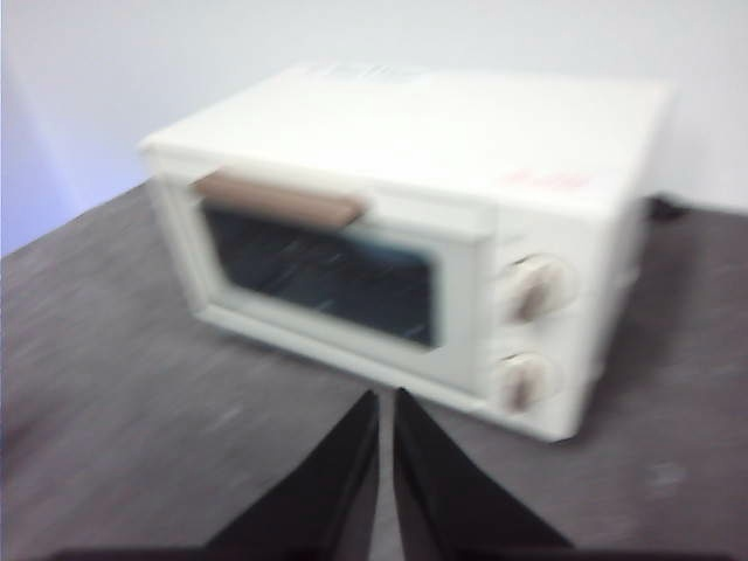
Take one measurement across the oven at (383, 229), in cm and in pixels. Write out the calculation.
Real span ≈ 27.6 cm
Edges: (352, 371), (418, 72)
Span in pixels = √((418 - 352)² + (371 - 72)²) = 306 px
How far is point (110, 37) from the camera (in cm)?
90.6
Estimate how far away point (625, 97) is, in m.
0.383
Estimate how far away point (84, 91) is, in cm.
101.8
